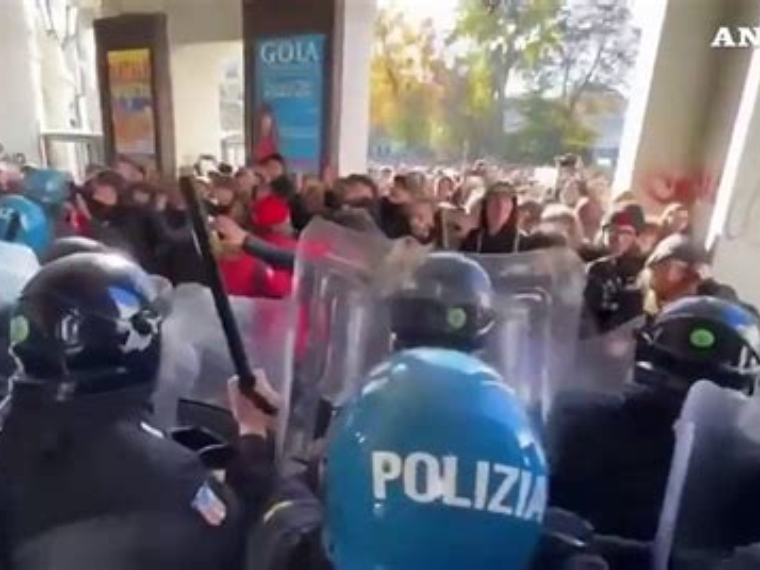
width of the riot shield near [365, 324] in scene: 0.6 meters
the black baton near [222, 296] to the riot police officer near [643, 432] straight line: 0.9 meters
the riot police officer near [643, 432] distance to camera: 3.4 meters
